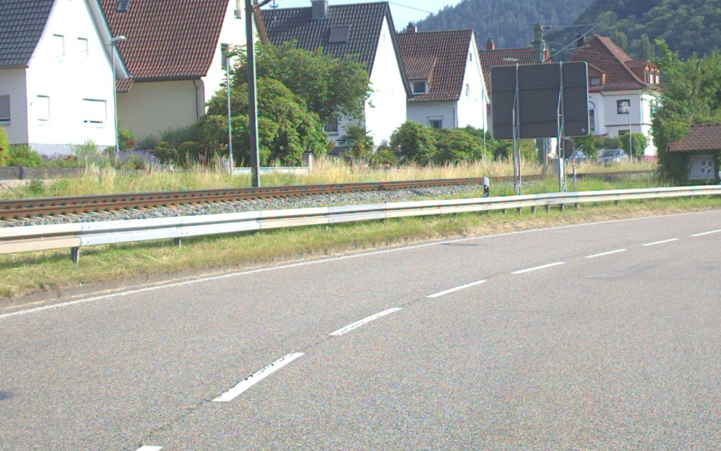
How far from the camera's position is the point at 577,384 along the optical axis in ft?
47.2

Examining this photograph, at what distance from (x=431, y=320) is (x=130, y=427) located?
9.10 m

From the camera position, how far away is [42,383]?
45.6ft

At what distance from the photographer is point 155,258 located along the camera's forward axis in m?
26.6

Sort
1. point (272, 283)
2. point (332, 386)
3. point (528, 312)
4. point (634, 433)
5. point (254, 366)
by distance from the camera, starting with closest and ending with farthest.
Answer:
point (634, 433)
point (332, 386)
point (254, 366)
point (528, 312)
point (272, 283)

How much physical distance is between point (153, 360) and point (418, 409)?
11.9ft

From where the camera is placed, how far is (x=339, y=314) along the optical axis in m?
21.1

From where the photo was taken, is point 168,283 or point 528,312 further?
point 168,283

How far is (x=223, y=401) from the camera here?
514 inches

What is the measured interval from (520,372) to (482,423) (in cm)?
322

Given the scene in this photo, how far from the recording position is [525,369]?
607 inches

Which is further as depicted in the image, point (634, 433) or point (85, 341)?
point (85, 341)

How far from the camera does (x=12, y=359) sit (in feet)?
50.8

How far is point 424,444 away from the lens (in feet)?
36.9

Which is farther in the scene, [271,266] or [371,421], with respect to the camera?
[271,266]

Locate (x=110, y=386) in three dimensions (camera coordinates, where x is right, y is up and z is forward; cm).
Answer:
(-175, -112, 1369)

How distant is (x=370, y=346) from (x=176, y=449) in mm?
6769

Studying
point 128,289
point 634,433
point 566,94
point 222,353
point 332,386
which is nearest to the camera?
point 634,433

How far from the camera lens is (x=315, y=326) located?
63.4ft

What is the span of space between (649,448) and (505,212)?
37.1 metres

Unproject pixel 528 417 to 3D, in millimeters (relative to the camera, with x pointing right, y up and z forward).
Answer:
(1074, -1219, 12395)

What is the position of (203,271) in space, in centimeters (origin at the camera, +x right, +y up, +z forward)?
(-226, -66, 2806)

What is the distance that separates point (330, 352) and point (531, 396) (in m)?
3.39
